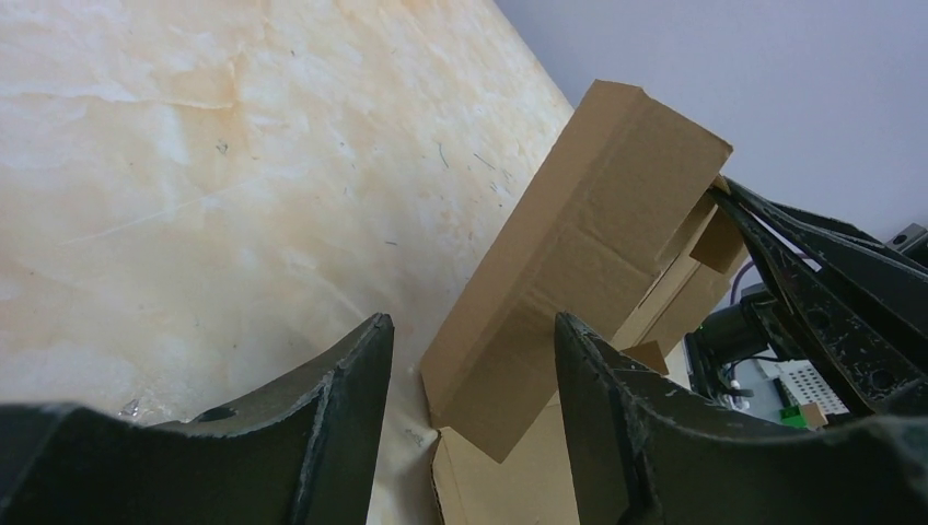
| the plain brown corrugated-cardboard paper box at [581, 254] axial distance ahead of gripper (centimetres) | 2 |
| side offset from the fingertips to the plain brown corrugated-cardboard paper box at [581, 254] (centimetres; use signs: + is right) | 4 |
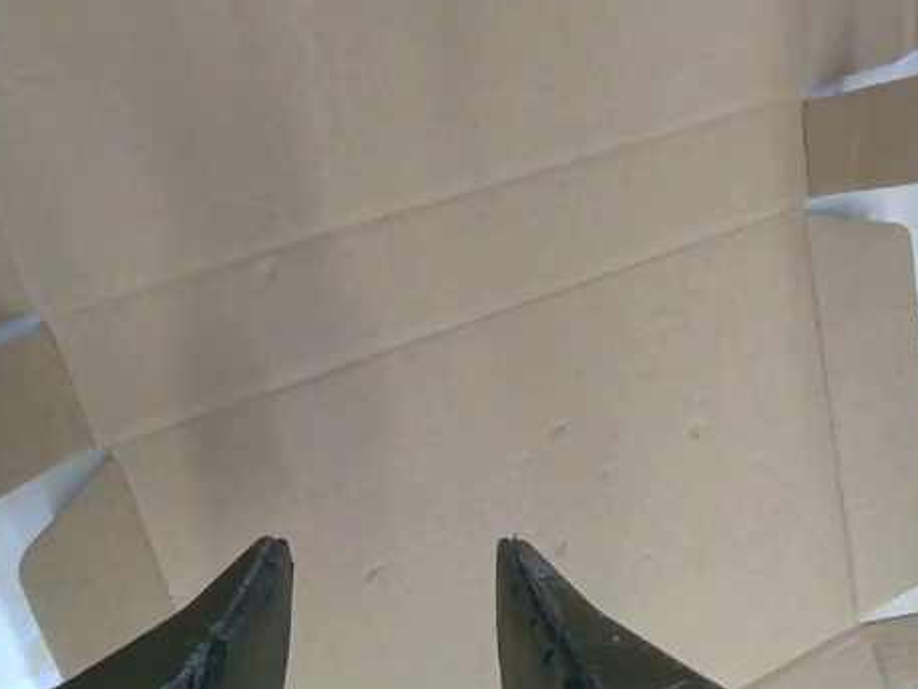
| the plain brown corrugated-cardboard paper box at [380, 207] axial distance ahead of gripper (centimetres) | 8 |
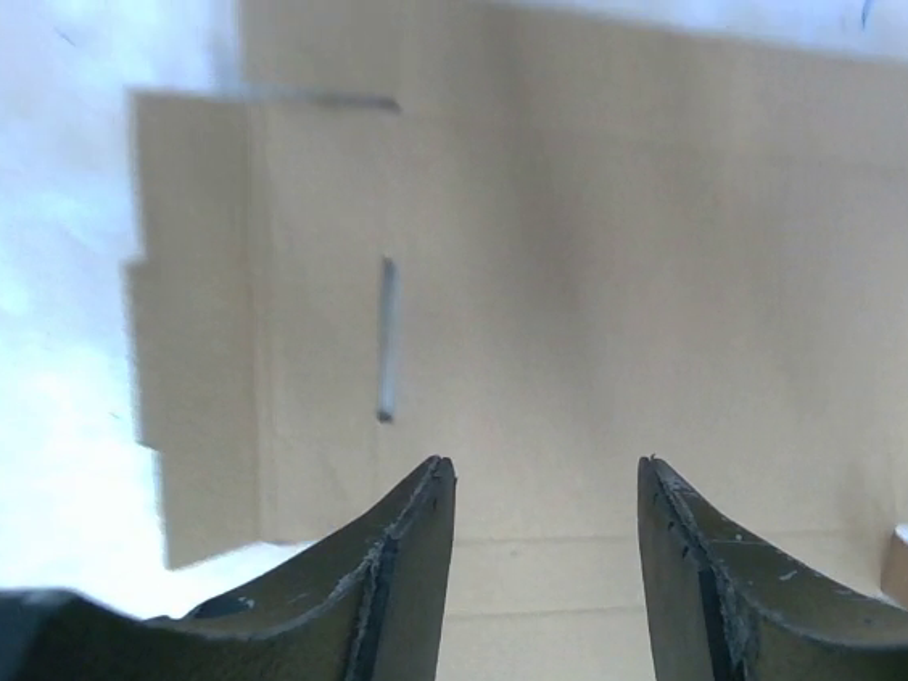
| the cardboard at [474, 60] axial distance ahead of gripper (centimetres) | 11 |
